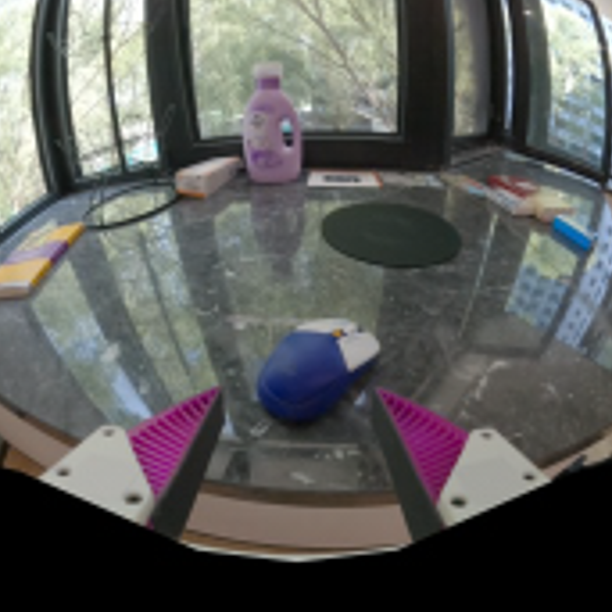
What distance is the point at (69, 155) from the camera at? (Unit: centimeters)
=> 72.2 centimeters
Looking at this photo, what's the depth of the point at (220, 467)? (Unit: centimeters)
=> 19.2 centimeters
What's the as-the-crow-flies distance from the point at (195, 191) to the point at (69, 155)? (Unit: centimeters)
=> 62.0 centimeters
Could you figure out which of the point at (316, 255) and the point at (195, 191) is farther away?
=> the point at (195, 191)
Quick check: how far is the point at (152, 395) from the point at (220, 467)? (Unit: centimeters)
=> 9.1 centimeters
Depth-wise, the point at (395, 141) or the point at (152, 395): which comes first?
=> the point at (152, 395)
